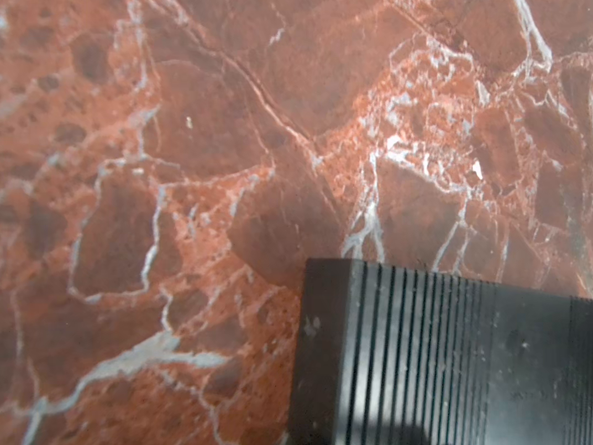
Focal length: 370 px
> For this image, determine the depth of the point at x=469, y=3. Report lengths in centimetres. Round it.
The camera is 14 cm from the point at x=469, y=3.
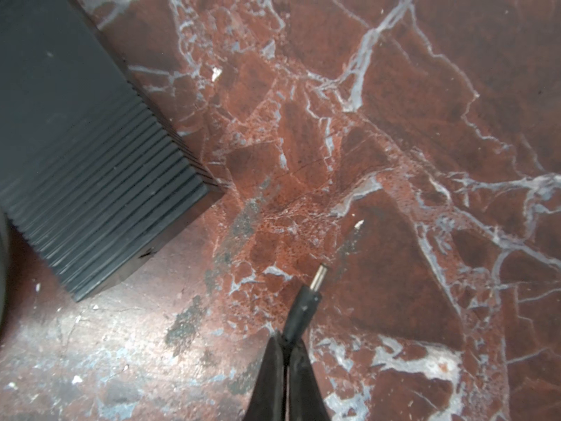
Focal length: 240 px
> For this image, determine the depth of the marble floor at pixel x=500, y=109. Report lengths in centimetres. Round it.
The camera is 13 cm from the marble floor at pixel x=500, y=109.
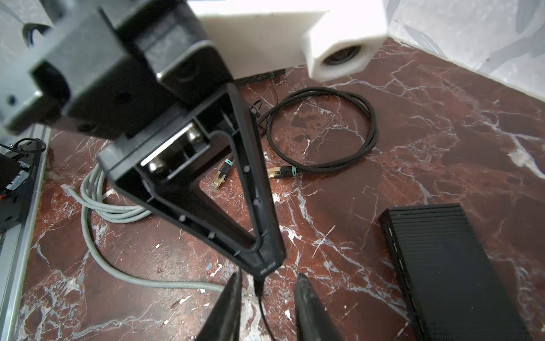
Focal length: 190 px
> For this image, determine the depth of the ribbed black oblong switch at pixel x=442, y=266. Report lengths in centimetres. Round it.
The camera is 17 cm from the ribbed black oblong switch at pixel x=442, y=266.
